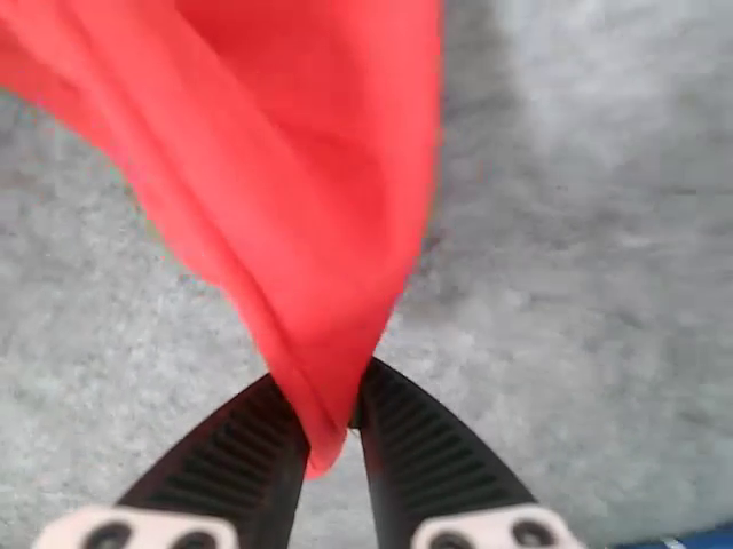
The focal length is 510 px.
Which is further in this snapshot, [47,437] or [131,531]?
[47,437]

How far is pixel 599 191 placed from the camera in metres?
0.147

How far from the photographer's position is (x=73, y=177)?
5.95 inches

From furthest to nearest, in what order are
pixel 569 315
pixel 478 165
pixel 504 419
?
pixel 504 419 → pixel 569 315 → pixel 478 165

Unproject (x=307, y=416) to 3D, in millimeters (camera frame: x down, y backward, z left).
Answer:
(32, -115, 16)

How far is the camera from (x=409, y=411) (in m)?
0.109

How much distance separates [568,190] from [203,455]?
116mm

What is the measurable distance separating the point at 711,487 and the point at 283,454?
18.9 cm

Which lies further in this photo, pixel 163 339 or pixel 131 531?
pixel 163 339

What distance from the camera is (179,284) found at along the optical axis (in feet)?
0.548

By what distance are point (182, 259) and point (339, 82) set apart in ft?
0.249

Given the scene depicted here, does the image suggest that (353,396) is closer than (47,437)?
Yes

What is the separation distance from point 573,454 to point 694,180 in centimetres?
10.9

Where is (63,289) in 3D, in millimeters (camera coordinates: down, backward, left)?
(5, -170, 103)

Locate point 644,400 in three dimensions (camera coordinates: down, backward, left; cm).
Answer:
(4.4, -18.3, -9.4)

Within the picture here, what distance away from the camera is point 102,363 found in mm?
184

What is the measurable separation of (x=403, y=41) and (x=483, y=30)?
22 millimetres

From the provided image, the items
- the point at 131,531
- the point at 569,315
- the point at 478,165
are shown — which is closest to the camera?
the point at 131,531

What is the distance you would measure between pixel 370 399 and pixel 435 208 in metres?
0.062

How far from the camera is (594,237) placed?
15.4 centimetres

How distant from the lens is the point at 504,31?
0.418ft

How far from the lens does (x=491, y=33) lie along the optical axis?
12.8 cm

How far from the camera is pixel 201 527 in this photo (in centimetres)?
7.3
